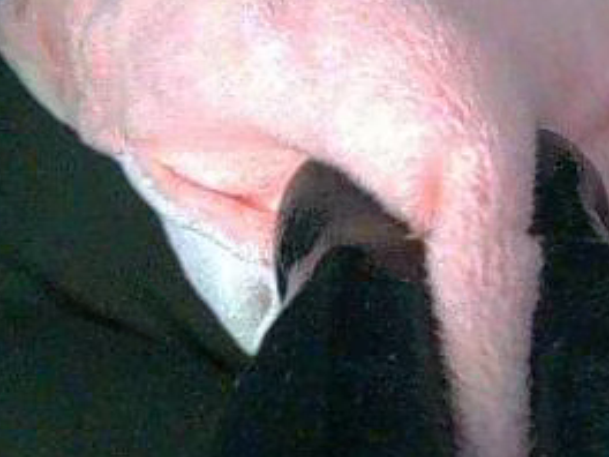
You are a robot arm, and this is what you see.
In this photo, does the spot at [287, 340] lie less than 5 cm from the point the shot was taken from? no
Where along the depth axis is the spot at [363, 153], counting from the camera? ~7.8 cm
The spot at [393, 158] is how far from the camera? ~7.5 cm
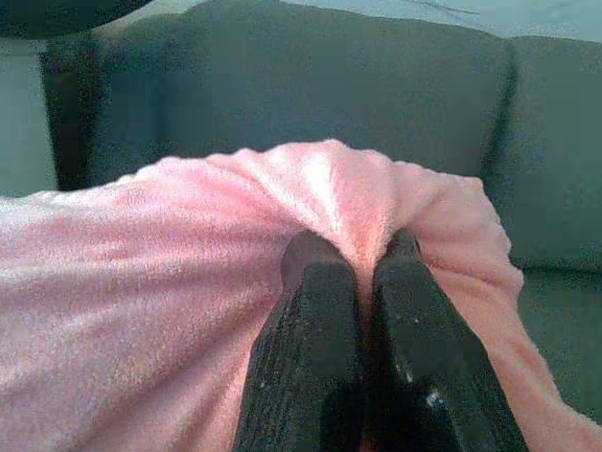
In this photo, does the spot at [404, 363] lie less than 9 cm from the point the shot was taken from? yes
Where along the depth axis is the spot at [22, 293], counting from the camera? ~9.4 cm
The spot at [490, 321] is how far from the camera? ~10.7 cm
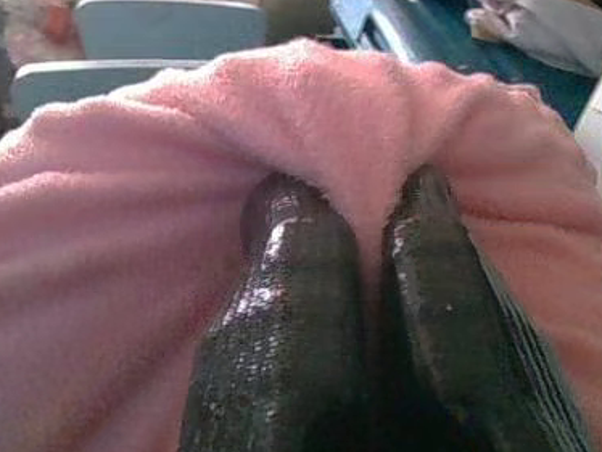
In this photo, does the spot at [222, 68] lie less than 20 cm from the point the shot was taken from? yes
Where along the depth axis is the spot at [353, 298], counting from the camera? ~6.6 cm
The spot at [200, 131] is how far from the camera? ~10.2 cm
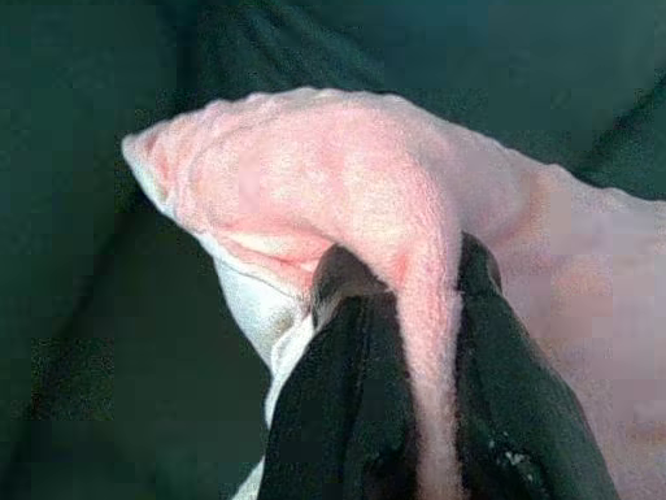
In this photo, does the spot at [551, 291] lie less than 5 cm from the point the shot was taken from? no
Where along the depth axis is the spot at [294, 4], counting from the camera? ~48.2 cm
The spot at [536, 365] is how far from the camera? ~6.2 cm
